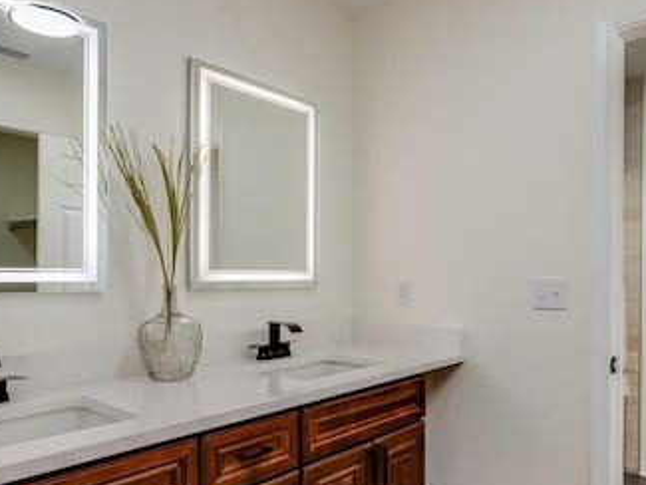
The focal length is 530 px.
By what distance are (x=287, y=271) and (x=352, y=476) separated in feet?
2.96

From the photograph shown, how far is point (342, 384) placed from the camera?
1535mm

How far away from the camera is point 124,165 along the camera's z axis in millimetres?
1722

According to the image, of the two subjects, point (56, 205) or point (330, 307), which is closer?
point (56, 205)

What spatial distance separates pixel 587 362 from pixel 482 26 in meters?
1.34

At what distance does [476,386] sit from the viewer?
199 centimetres

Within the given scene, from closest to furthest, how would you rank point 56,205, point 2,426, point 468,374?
point 2,426
point 56,205
point 468,374

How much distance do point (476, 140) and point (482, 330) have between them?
747mm

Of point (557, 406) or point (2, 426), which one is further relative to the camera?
point (557, 406)

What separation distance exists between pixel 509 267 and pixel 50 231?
1.50 meters

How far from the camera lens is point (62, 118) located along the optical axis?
1.64 m

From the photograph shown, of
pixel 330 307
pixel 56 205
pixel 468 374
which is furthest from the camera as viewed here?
pixel 330 307

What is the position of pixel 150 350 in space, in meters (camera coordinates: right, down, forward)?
(-0.50, 0.32, 1.63)

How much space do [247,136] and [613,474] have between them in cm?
178

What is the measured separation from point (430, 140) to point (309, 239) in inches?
26.1

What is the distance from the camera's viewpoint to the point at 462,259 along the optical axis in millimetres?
2068

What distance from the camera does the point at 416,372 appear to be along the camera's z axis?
5.91 ft

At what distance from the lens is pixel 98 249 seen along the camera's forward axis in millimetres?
1667

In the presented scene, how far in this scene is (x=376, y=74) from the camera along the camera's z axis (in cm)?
246

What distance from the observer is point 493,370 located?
1.94 meters

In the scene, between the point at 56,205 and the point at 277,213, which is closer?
the point at 56,205

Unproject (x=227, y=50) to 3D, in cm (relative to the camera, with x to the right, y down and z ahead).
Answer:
(-33, -70, 205)

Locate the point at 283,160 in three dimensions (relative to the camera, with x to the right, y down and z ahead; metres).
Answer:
(-0.15, -0.33, 2.25)
